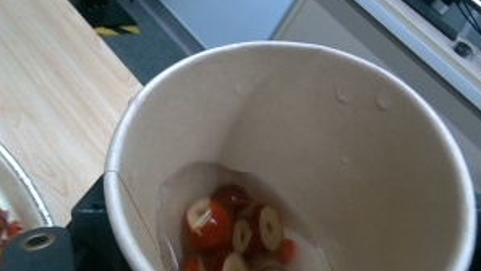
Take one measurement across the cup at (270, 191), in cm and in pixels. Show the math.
True span: about 7.2 cm
Edges: (106, 191), (473, 191)
Span in pixels = 473 - 106 = 367 px
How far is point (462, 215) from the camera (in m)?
0.068
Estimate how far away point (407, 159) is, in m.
0.087
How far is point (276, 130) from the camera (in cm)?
12.0
